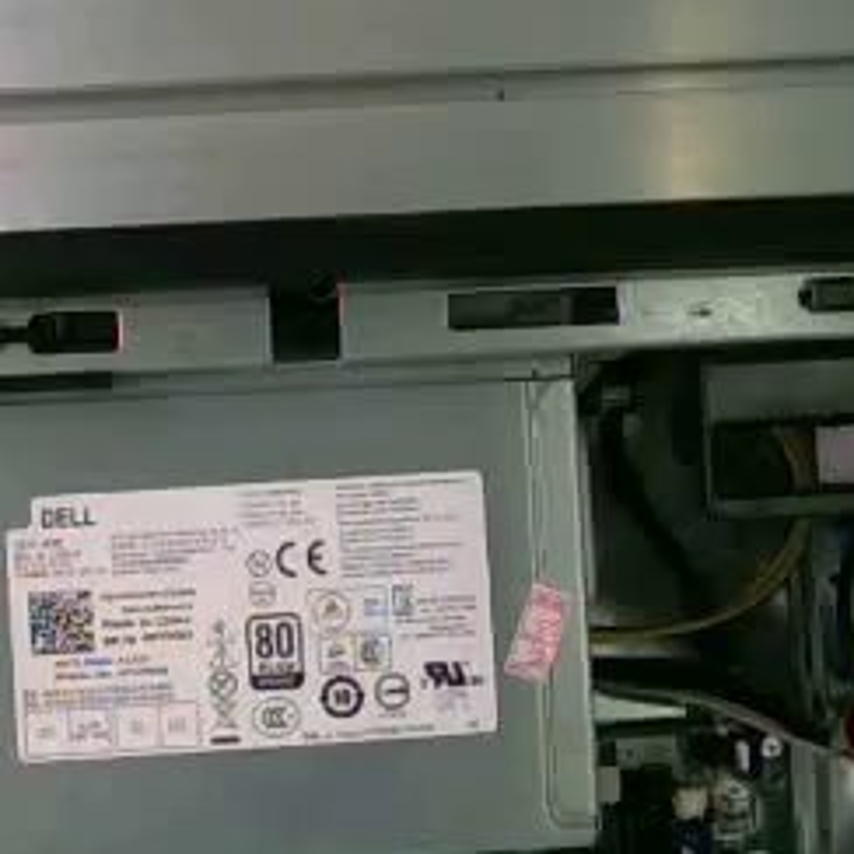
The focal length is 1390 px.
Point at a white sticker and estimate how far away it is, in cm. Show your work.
Pixel: (299, 610)
Opposite edges: (13, 633), (488, 600)
Apparent span = sqrt((488 - 13)**2 + (633 - 600)**2) = 476 px
True span ~ 7.6 cm
Distance = focal length * true span / apparent span = 1390 * 7.6 / 476 = 22.2 cm
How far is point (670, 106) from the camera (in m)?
0.386
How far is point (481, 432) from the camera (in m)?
0.223
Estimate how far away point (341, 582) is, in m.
0.223
